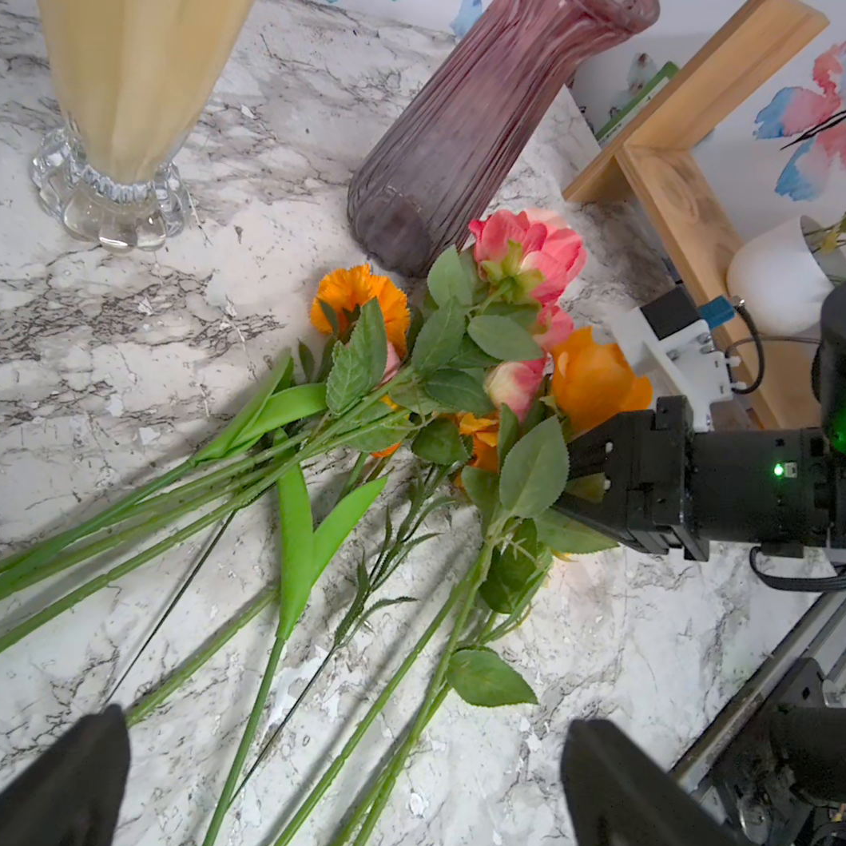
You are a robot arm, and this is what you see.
Suppose a grasp at the current spot misses the long green rose stem at pixel (466, 585). Seen from the camera, which side of the long green rose stem at pixel (466, 585) did the empty grasp land on, right or left?
Left
To drag a selection box from the center of the pink bloom at pixel (514, 383) to the center of the long green rose stem at pixel (466, 585) in top-origin pixel coordinates, would the y displacement be positive or negative?
Positive
